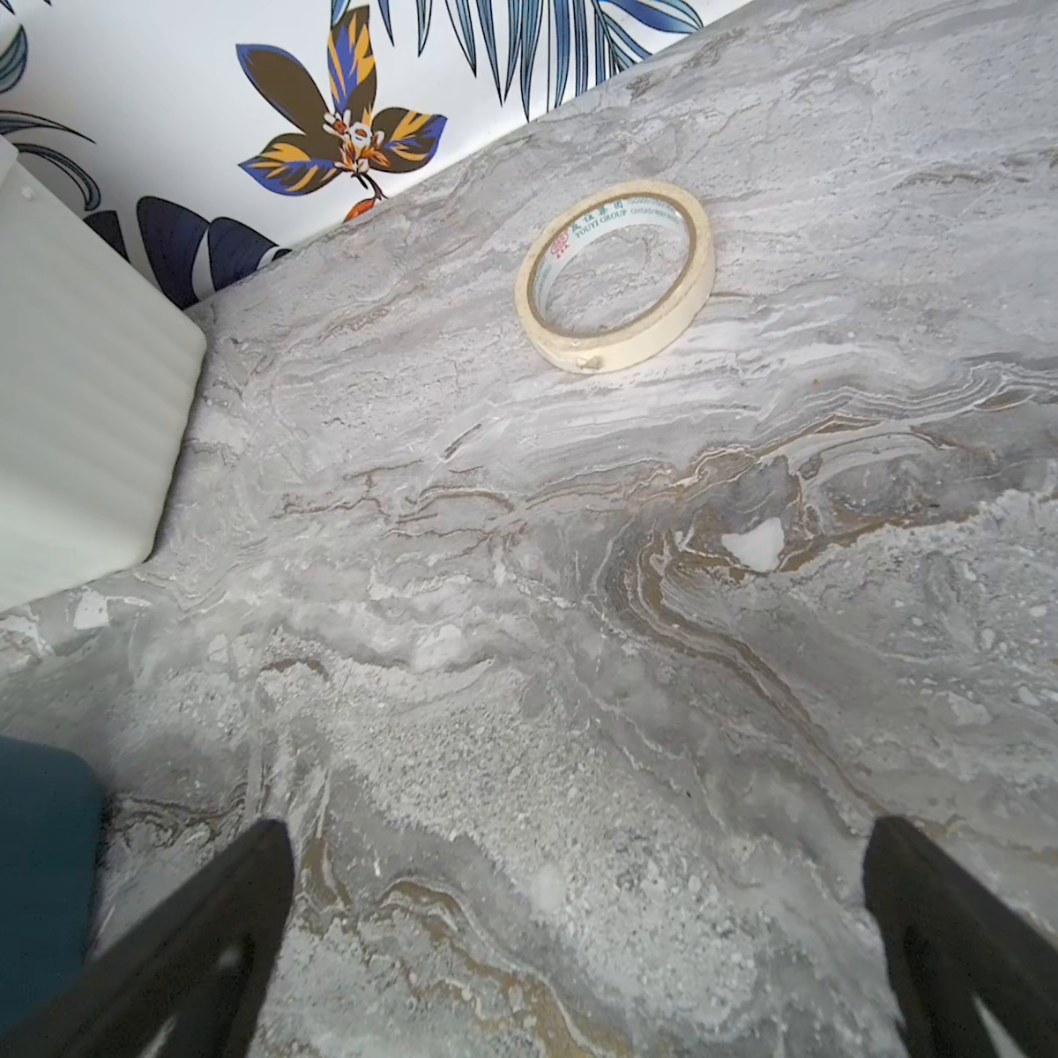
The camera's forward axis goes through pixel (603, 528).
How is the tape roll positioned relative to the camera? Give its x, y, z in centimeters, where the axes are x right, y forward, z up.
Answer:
2.4, 29.9, 14.8
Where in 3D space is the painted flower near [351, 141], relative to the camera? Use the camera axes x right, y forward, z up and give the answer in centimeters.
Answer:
-16.1, 40.7, 24.1
